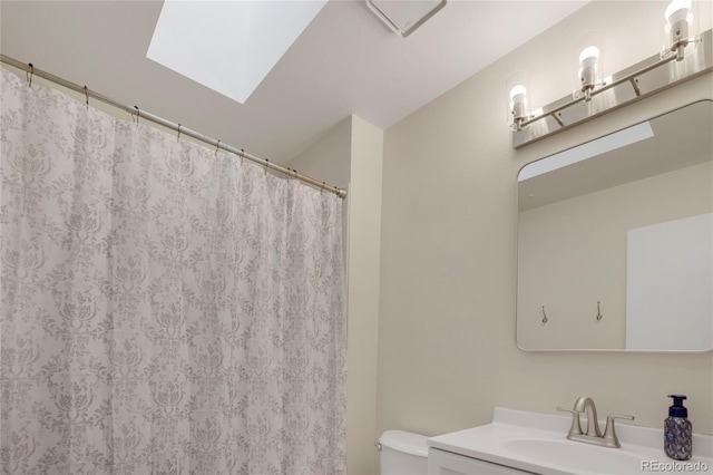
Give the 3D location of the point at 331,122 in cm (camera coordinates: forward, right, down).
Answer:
(252, -15, -69)

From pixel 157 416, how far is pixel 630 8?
2280 mm

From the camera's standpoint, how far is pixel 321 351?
2.09 meters

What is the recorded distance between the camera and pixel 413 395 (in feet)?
7.06

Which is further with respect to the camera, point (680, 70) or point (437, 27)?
point (437, 27)

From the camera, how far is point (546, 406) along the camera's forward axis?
5.38 feet

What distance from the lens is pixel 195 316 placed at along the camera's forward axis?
162 cm

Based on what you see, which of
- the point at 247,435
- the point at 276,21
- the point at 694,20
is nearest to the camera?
the point at 694,20

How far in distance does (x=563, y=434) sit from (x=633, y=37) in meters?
1.50

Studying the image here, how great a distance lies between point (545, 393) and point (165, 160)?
1709 mm

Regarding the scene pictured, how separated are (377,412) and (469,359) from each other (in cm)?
70

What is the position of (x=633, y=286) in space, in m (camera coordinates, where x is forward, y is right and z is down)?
(1.48, 0.97, 0.17)

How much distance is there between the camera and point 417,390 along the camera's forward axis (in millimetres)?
2137

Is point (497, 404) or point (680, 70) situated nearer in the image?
point (680, 70)

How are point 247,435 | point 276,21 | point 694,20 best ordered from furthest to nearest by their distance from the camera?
point 276,21 > point 247,435 > point 694,20

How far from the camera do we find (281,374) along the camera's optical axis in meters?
1.86

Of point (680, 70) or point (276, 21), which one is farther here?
point (276, 21)

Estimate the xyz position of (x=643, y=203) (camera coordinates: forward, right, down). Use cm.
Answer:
(150, 101, -12)

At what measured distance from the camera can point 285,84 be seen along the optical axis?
2.23m

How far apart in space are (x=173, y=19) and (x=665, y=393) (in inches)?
101

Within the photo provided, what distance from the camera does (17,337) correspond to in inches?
48.0

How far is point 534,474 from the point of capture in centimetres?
121

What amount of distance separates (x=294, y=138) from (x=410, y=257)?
110cm
